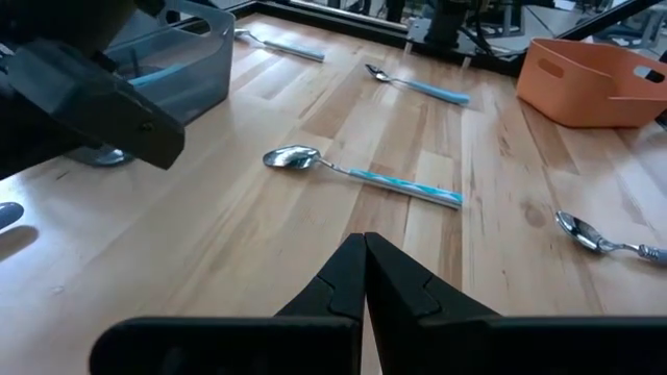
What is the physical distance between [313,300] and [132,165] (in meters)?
0.26

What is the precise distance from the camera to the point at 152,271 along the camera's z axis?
0.20 m

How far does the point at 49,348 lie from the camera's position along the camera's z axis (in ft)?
0.52

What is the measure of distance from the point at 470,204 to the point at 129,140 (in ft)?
0.86

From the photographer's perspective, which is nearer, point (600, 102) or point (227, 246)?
point (227, 246)

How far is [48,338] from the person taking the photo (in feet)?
0.53

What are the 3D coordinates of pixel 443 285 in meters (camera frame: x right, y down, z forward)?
(0.022, 0.020, 0.069)

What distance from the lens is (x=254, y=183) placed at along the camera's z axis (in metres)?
0.27

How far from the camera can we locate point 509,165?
0.36 meters

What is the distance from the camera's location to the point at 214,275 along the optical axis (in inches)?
8.00

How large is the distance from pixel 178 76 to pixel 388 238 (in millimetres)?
221

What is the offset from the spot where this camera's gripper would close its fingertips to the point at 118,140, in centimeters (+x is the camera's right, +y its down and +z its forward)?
(-9.4, -3.9, 2.0)

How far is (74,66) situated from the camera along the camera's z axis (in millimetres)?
123

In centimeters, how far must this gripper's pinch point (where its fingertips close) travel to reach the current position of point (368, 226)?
14.8

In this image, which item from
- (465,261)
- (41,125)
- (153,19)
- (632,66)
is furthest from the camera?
(632,66)

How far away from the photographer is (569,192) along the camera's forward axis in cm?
33.7

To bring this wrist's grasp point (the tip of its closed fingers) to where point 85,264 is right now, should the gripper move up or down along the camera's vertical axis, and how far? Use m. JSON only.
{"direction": "down", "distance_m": 0.024}

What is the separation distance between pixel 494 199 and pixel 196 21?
1.624 feet

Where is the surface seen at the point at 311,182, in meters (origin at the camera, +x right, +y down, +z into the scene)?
(-0.021, -0.006, 0.286)

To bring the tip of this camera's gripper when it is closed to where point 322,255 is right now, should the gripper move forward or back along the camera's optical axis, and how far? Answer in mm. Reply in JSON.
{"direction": "forward", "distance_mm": 119}

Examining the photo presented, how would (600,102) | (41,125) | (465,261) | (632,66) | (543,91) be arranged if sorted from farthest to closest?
(632,66), (543,91), (600,102), (465,261), (41,125)

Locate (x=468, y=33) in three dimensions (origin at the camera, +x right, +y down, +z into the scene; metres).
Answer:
(0.241, -0.285, 0.609)

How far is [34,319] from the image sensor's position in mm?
168

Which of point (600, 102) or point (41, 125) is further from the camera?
point (600, 102)

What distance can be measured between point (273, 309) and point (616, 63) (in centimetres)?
65.0

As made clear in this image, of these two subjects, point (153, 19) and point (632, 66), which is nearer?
point (153, 19)

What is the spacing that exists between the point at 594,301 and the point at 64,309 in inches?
12.92
